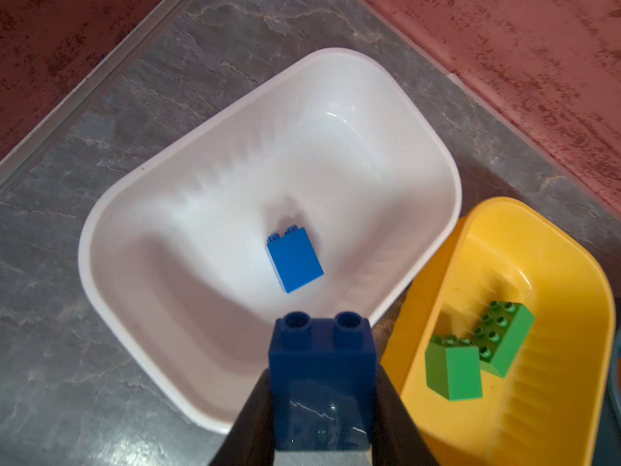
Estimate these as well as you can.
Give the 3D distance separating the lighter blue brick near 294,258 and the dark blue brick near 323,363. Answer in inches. ~5.0 inches
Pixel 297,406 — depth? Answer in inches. ~3.1 inches
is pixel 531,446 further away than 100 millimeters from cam yes
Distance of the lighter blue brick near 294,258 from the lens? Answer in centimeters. ~20.1 centimeters
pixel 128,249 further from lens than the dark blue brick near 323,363 yes
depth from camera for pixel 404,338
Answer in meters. ~0.203 meters
